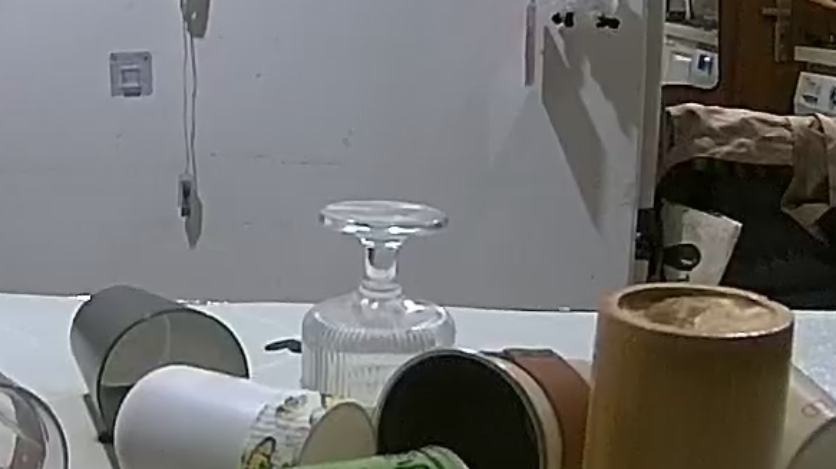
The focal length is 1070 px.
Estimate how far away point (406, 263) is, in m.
1.35
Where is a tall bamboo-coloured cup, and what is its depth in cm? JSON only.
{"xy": [680, 468], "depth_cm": 32.3}
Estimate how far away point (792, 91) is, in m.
3.25
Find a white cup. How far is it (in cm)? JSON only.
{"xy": [243, 432], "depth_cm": 39.9}
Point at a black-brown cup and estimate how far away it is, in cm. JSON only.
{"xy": [486, 432], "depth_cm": 40.9}
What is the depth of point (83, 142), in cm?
132.9
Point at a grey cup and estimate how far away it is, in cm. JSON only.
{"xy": [157, 346], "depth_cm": 47.4}
